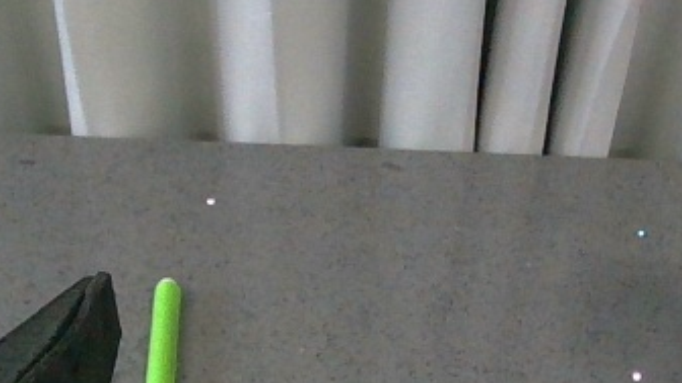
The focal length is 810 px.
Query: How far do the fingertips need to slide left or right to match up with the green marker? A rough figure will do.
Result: left 12 cm
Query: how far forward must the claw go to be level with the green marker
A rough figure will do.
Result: about 23 cm
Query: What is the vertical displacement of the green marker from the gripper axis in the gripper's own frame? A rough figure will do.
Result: down 26 cm
